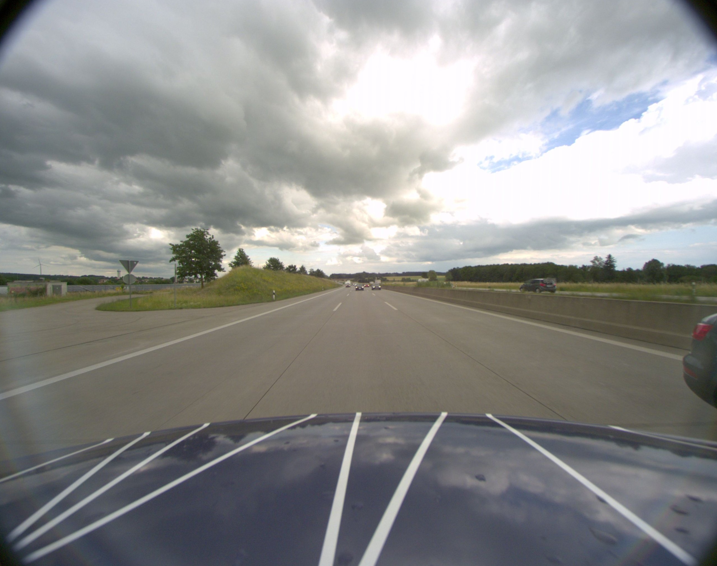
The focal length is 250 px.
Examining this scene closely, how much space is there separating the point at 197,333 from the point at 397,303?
1293 cm

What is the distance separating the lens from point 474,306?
14.2 meters

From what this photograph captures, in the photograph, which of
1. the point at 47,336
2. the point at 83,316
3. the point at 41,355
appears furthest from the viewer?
the point at 83,316

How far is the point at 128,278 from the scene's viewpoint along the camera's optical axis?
63.2 ft

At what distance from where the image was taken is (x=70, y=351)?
7.07 metres

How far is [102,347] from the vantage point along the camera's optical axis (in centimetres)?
749

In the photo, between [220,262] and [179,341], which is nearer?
[179,341]

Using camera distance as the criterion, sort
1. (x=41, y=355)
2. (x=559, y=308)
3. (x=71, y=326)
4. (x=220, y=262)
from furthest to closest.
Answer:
(x=220, y=262) > (x=71, y=326) > (x=41, y=355) > (x=559, y=308)

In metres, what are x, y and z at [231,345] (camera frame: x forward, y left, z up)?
(7.22, 3.64, -1.80)

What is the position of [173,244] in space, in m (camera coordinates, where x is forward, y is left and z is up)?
(38.08, 27.67, 5.65)

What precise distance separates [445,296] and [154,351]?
17291 millimetres

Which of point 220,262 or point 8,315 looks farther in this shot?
point 220,262

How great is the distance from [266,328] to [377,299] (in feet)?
50.2

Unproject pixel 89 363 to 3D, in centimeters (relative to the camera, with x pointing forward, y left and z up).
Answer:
(590, 628, -188)

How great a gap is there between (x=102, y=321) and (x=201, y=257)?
26.8 metres

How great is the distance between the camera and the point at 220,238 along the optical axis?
145 feet

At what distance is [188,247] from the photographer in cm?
3933

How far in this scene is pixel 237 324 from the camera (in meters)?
11.0

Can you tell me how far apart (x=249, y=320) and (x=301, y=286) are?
4604cm

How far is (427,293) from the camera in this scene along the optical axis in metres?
24.2

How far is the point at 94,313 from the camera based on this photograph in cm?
1742

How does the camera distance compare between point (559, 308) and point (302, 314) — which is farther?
point (302, 314)

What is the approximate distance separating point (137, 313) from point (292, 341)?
16.4 meters
